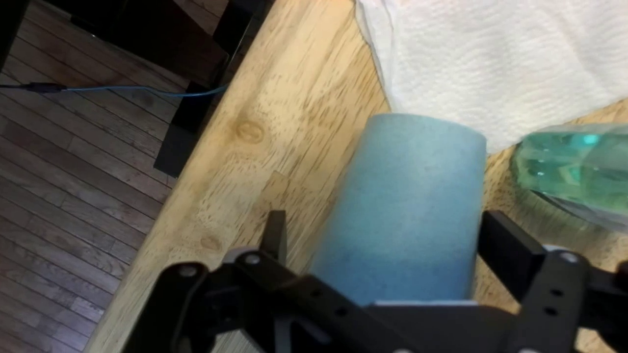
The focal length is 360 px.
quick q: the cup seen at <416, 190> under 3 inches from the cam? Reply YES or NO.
NO.
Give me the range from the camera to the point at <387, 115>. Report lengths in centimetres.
16.4
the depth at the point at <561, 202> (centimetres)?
17.8
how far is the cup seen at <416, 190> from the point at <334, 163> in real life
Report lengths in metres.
0.064
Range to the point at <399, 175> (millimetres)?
149
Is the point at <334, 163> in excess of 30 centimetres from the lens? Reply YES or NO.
NO.
